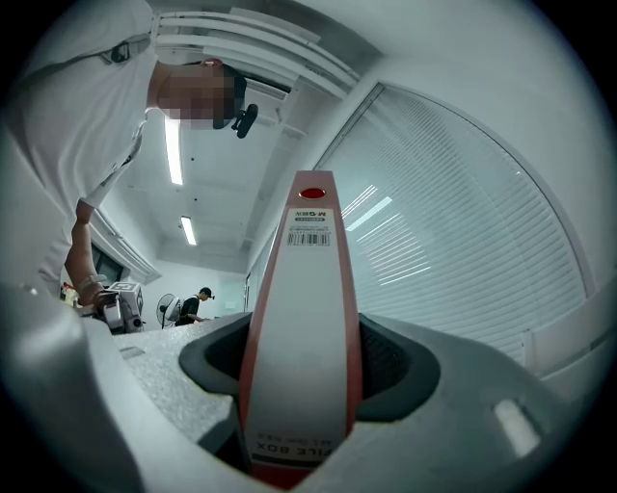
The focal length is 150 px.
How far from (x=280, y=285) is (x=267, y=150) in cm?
255.9

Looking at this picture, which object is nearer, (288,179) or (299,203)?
(299,203)

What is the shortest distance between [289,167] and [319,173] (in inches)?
88.91

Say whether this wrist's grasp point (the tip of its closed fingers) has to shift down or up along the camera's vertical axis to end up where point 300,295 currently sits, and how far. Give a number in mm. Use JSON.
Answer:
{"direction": "up", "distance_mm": 19}

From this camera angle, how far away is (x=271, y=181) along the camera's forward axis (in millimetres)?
2551

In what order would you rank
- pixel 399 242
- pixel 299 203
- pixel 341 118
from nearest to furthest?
pixel 299 203, pixel 399 242, pixel 341 118

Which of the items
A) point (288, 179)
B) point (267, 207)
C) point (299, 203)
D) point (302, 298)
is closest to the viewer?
point (302, 298)

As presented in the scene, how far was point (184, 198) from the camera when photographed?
8.542ft

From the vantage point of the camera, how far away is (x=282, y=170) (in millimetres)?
2384

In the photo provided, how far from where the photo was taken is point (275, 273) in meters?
0.103

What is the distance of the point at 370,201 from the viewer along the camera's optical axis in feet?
2.382

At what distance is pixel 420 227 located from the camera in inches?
18.56

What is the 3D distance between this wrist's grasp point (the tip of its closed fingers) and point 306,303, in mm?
22

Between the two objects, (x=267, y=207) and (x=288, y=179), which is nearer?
(x=288, y=179)

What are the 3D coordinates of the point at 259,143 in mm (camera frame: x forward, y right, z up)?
(1954, -705, 1576)

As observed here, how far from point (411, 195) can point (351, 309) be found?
2.133 ft

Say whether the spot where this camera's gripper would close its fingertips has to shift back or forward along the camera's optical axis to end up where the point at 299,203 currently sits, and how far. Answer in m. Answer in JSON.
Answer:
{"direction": "forward", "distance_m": 0.036}

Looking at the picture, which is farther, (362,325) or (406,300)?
(406,300)

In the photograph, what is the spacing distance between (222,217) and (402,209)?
142.77 inches

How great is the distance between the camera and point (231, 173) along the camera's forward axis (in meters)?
2.326

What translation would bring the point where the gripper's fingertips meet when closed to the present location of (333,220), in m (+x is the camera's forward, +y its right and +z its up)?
(0.023, 0.032, 0.075)

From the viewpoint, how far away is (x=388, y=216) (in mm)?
617

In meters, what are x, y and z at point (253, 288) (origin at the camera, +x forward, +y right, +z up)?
(2.992, -1.129, -0.954)

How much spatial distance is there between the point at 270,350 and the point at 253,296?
124.98 inches

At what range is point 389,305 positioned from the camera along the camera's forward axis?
0.528 m

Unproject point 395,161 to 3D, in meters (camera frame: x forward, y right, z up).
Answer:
(0.600, 0.454, 0.418)

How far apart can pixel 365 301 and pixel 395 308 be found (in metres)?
0.160
